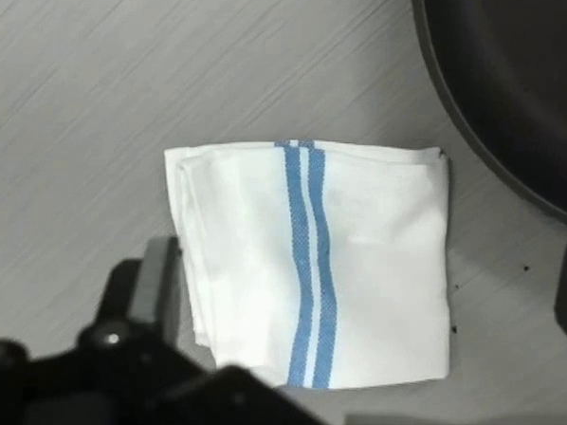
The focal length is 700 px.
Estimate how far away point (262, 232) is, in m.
0.410
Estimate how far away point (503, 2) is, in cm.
37.4
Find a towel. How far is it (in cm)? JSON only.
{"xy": [308, 217], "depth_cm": 40.6}
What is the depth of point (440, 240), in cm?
41.1
